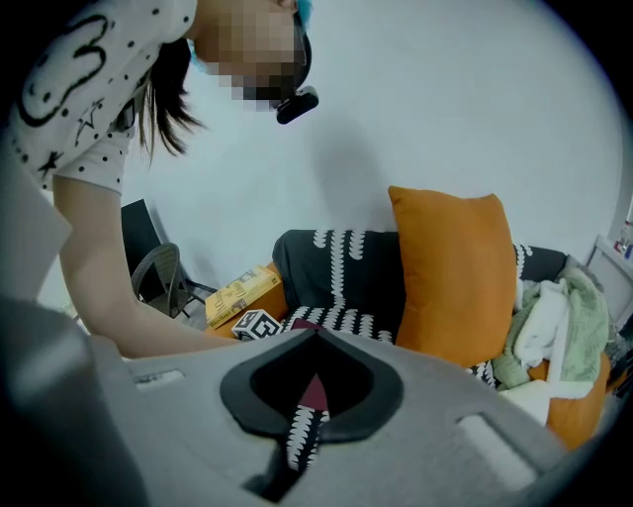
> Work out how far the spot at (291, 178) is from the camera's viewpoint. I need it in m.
0.493
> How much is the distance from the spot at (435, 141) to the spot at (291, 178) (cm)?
47.5
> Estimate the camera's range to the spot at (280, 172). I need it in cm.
49.2
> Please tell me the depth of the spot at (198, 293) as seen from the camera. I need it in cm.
119.4
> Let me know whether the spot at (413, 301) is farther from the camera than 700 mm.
Nope.
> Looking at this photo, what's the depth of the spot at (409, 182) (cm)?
38.8
